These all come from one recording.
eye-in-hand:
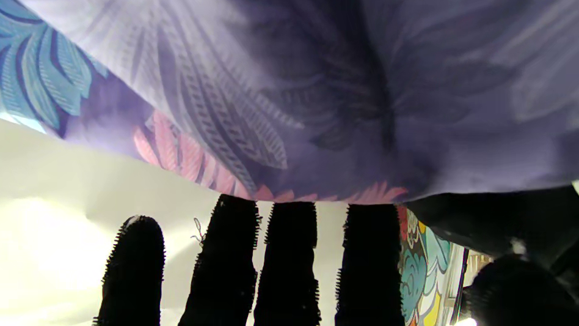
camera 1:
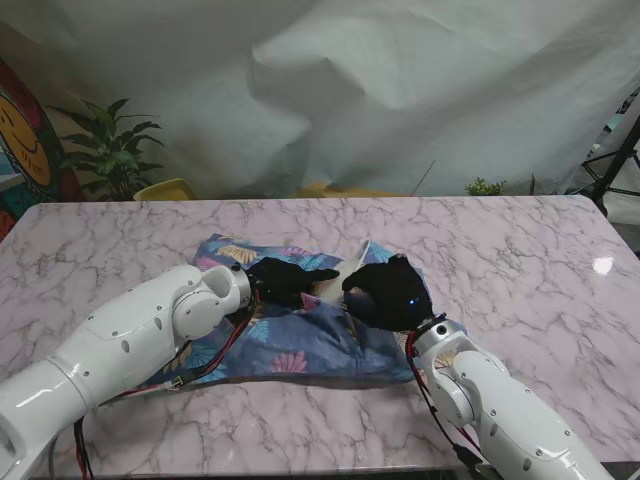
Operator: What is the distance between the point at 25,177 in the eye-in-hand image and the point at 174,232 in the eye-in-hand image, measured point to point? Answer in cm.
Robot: 30.6 cm
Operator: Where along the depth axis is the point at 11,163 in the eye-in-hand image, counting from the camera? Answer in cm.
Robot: 47.4 cm
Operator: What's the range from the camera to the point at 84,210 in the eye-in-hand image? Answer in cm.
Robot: 55.1 cm
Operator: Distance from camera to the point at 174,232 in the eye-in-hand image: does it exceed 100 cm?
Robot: no
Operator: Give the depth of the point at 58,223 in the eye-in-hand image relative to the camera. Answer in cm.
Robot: 52.4 cm
